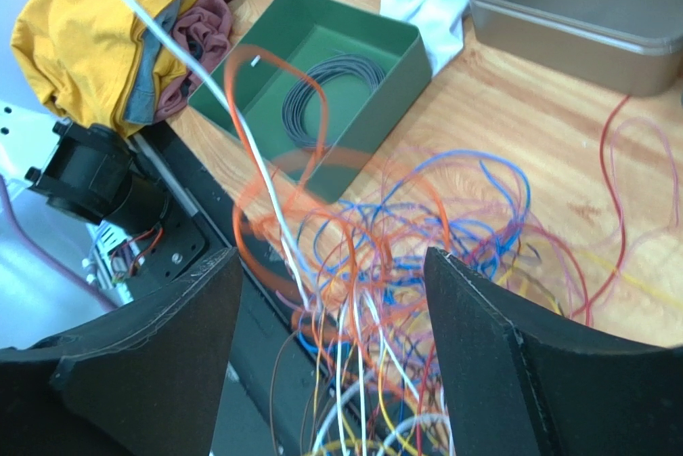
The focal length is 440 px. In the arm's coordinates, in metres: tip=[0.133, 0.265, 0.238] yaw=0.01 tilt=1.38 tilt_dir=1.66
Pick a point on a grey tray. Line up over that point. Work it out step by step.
Grey tray: pixel (583, 30)
Where the gripper would land: (445, 358)
Gap right in the picture ≈ 0.144 m
Gap up in the picture ≈ 0.227 m
Picture right, in the arm's axes = (cos(yaw), sin(yaw)) = (cos(0.01), sin(0.01)) = (1.000, 0.010)
Picture up, in the arm's axes = (-sin(yaw), cos(yaw)) = (-0.010, 1.000)
Move = gap right · picture right + gap up · picture up = 0.144 · (1.000, 0.010) + 0.227 · (-0.010, 1.000) = (0.142, 0.228) m
Target = tip + move = (0.133, 0.265) + (0.142, 0.228) = (0.275, 0.493) m
Length of the move = √(0.142² + 0.228²) = 0.269 m
Lined up before the move (within 0.02 m)? 0.269 ≥ 0.02, so no
